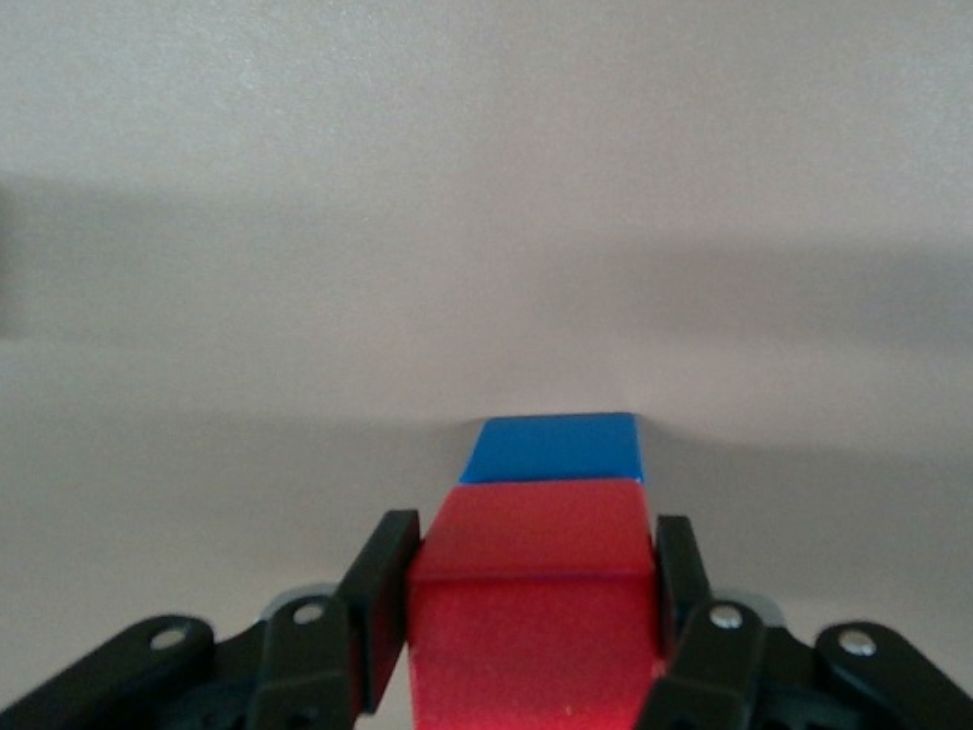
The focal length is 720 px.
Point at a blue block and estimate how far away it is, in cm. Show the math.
Pixel: (554, 450)
Opposite edges: (472, 449), (639, 447)
Apparent size = sqrt((639 - 472)^2 + (449 - 447)^2) = 167 px
Actual size: about 5.0 cm
Distance = focal length * actual size / apparent size = 720 * 5.0 / 167 = 21.6 cm
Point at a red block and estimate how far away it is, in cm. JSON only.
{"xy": [530, 610], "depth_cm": 14.1}
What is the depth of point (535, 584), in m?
0.141
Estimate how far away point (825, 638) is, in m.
0.108
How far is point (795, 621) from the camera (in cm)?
24.6
